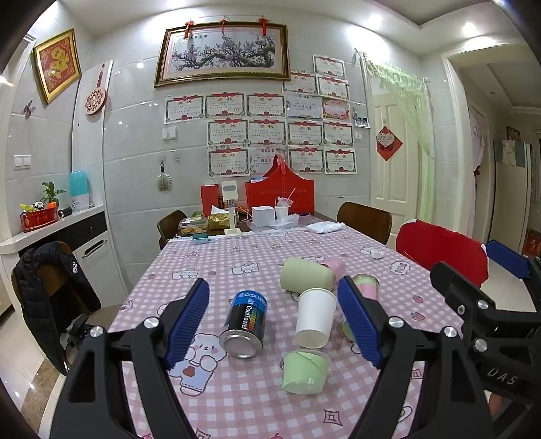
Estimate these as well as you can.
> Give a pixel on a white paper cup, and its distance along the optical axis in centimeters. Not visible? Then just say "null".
(316, 317), 29.2 cm
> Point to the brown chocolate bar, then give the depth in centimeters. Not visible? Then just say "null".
null
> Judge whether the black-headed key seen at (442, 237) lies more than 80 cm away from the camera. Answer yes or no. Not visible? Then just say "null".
null
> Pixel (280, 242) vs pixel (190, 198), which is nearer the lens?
Between pixel (280, 242) and pixel (190, 198), the lens is nearest to pixel (280, 242).
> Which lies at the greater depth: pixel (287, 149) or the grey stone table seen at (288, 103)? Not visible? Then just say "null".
null
